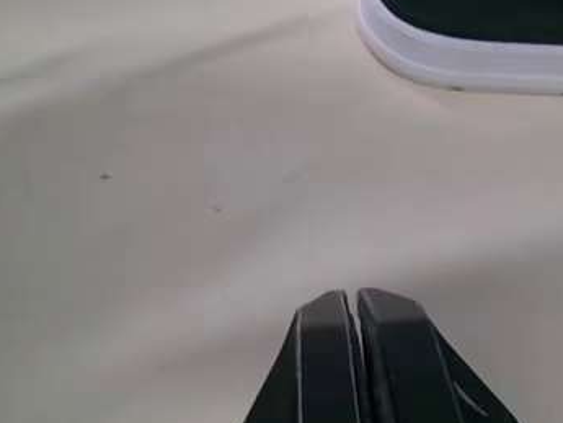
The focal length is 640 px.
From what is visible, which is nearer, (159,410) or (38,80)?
(159,410)

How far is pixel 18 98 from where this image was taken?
0.770 feet

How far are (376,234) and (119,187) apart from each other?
84 millimetres

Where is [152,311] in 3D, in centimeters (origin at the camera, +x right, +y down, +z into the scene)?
(-3.7, 2.8, 18.2)

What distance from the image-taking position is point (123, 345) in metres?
0.18

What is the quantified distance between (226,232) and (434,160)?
77 mm

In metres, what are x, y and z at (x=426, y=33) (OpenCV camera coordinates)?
(0.054, -0.066, 0.240)

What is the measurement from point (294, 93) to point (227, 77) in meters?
0.03

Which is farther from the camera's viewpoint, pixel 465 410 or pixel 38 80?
pixel 38 80

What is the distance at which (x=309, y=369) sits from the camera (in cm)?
7.2

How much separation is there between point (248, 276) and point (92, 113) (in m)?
0.09

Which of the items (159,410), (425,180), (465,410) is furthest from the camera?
(425,180)

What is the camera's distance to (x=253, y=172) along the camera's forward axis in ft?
0.70

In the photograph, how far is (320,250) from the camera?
19.5 centimetres

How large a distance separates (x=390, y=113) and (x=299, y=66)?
0.04m

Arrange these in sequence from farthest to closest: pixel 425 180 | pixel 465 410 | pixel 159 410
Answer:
pixel 425 180, pixel 159 410, pixel 465 410

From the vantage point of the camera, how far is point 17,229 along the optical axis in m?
0.20

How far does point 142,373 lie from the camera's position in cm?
17.0

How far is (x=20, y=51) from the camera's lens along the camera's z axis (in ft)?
0.82

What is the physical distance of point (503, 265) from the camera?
193mm

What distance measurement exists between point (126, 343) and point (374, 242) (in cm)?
7.9

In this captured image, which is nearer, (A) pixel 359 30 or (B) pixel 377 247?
(B) pixel 377 247

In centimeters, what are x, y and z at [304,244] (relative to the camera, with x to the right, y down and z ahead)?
(0.7, 1.0, 19.7)
